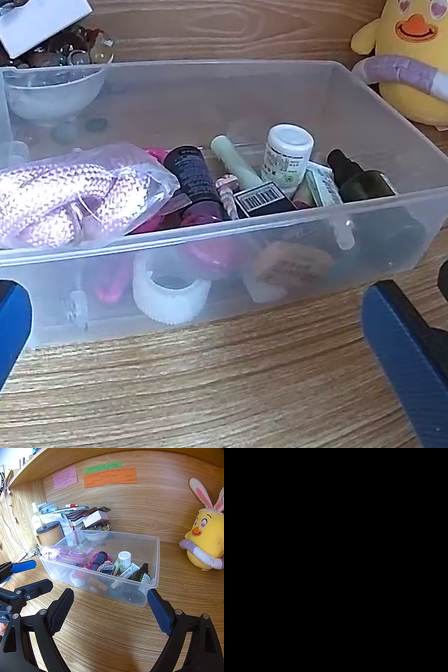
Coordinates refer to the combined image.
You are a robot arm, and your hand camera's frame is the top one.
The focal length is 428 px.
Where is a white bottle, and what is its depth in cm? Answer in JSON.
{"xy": [288, 156], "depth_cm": 25.5}
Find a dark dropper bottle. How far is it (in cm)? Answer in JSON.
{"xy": [357, 181], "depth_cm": 25.8}
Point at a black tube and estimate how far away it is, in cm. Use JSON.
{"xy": [194, 174], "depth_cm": 25.0}
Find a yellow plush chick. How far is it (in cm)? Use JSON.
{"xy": [441, 52], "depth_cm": 33.8}
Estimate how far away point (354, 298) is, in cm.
23.0
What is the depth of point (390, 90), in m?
0.392
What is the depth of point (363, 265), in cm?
22.0
